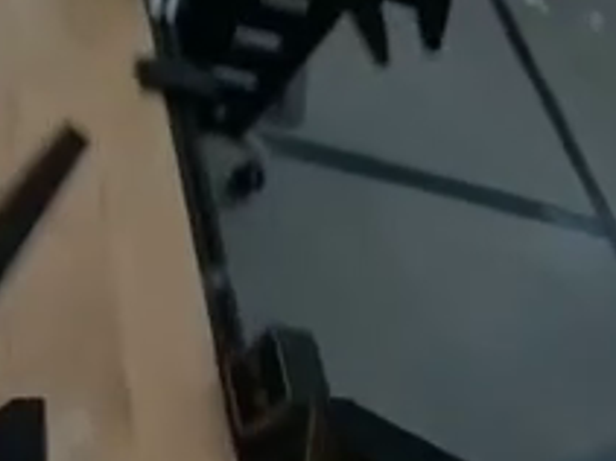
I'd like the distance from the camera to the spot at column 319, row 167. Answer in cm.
226 centimeters

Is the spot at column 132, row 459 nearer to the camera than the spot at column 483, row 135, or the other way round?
the spot at column 132, row 459

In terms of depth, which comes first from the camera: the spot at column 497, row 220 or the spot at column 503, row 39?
the spot at column 497, row 220

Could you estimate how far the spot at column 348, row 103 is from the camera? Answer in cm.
248 centimeters

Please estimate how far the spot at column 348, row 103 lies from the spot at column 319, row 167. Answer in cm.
30 centimeters

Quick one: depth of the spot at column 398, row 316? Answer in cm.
208 centimeters

